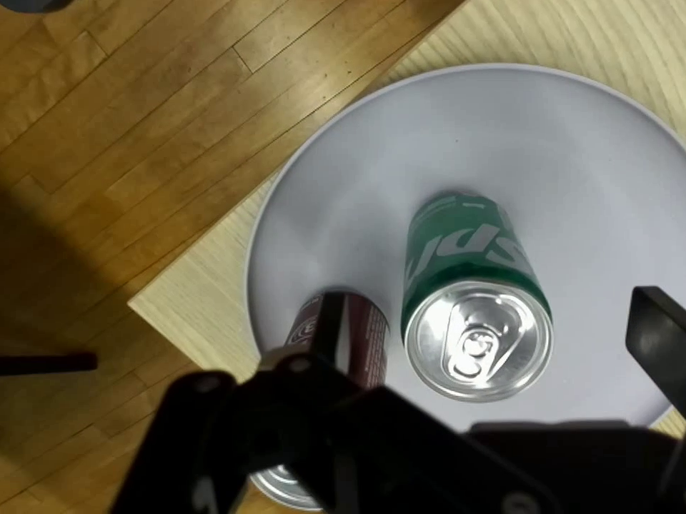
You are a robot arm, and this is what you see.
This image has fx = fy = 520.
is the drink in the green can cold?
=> Can't tell its temperature from a photo.
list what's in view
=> green can, dark red can, round grey tray, light wood surface, wood floor, black gripper parts
Give me the range from the camera to the upright green metal Sprite can at x=476, y=246. Answer in a sentence.
=> The range from the camera to the upright green metal Sprite can at x=476, y=246 is 8 inches.
Of pixel x=370, y=213 and pixel x=117, y=111, which is a longer way from the camera? Answer in a sentence.
=> As for pixel x=370, y=213 and pixel x=117, y=111, the farther away is pixel x=117, y=111.
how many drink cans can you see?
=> There are two drink cans.
